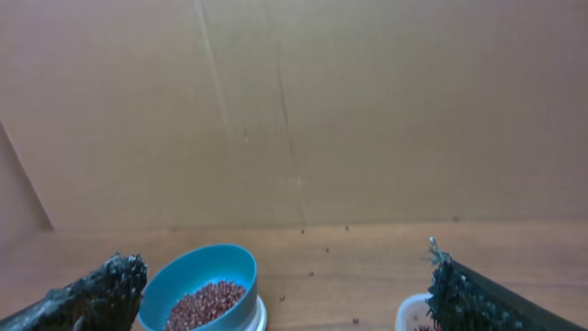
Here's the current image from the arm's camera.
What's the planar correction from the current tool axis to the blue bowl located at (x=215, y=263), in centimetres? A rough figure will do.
The alignment correction needed for the blue bowl located at (x=215, y=263) in the gripper frame is 13 centimetres to the left and 29 centimetres down.
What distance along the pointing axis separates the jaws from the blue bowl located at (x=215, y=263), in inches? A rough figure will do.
12 inches in the pointing direction.
